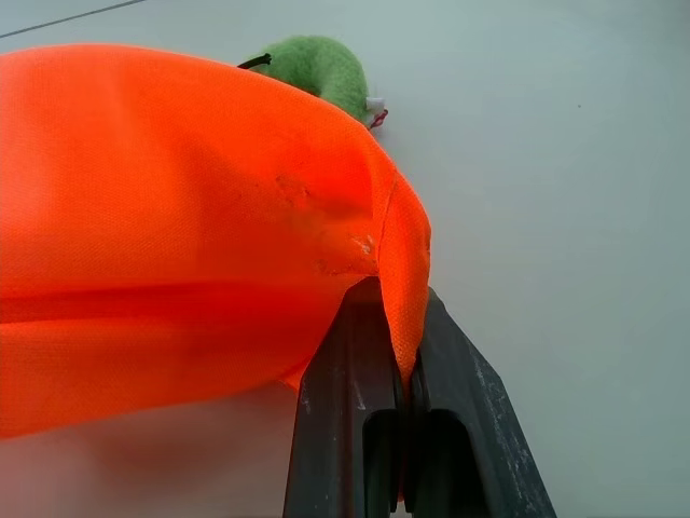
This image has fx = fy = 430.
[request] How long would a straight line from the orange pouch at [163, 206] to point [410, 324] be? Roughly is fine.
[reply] about 5cm
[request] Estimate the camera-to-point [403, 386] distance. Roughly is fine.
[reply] about 6cm
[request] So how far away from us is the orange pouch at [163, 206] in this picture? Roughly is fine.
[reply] about 8cm
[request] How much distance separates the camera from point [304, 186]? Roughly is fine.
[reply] about 8cm
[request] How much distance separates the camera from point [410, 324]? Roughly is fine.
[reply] about 7cm
